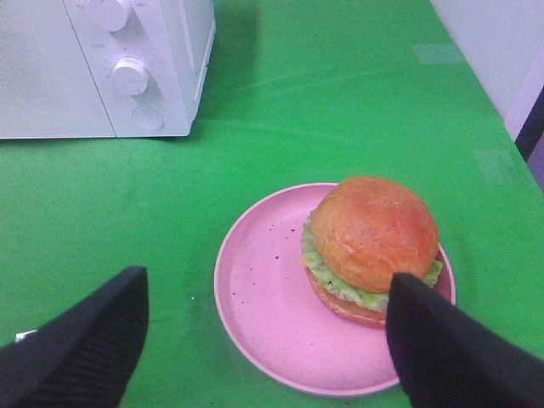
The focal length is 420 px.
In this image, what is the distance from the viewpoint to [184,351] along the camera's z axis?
0.37 meters

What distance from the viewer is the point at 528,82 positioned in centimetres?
52.3

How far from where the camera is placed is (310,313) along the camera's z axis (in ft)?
1.25

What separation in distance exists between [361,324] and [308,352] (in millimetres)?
51

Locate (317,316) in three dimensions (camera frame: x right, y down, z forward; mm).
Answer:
(40, 114, 378)

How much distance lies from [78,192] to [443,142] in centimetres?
44.0

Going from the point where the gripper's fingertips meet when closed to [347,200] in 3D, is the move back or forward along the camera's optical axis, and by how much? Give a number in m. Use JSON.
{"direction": "forward", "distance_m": 0.222}

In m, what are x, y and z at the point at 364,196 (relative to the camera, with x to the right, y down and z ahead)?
(0.073, 0.007, 0.340)

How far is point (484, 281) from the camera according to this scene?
0.41m

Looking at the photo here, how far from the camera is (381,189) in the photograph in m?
0.34

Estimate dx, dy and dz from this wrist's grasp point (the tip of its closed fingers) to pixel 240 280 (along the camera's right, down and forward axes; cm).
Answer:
(-3.0, 5.6, 28.2)

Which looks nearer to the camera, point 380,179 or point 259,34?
point 380,179

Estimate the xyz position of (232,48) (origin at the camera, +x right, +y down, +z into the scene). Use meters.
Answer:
(-0.064, -0.223, 0.683)

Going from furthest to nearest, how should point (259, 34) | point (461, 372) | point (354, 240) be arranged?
point (259, 34), point (354, 240), point (461, 372)

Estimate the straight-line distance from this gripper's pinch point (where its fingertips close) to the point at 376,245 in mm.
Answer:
212

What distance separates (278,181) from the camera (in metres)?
0.49

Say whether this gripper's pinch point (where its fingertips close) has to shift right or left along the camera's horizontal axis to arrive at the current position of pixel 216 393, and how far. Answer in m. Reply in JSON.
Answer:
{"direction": "left", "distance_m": 0.046}

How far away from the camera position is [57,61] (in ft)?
1.49

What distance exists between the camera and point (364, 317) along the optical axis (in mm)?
351

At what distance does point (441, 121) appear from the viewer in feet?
1.82

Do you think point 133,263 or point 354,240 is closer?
point 354,240

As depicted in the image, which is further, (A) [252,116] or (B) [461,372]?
(A) [252,116]

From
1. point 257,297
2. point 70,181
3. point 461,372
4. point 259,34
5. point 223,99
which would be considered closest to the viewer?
point 461,372

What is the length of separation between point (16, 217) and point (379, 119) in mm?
448

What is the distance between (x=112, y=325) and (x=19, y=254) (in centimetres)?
41.6

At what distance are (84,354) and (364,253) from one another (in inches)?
10.35

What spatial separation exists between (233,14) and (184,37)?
294mm
